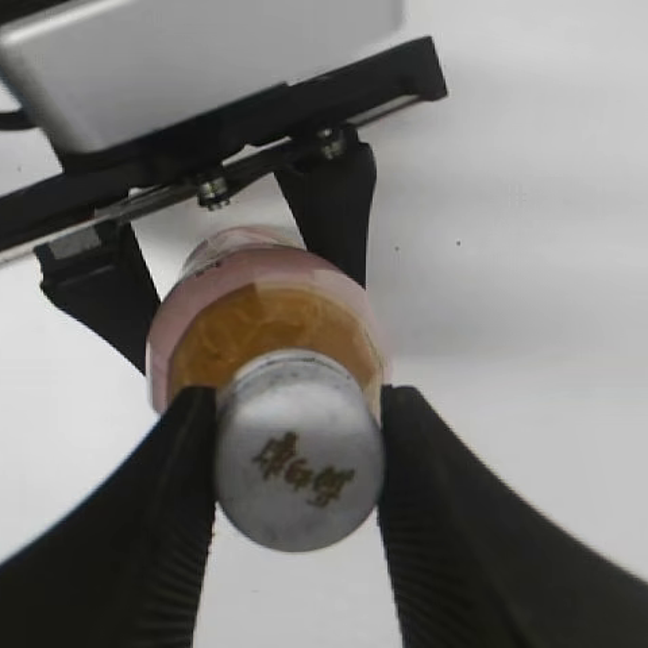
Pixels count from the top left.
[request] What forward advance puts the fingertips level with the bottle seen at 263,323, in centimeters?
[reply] ~1.8 cm
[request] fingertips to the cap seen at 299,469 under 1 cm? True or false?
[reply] false
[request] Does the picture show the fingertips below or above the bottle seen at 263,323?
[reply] below
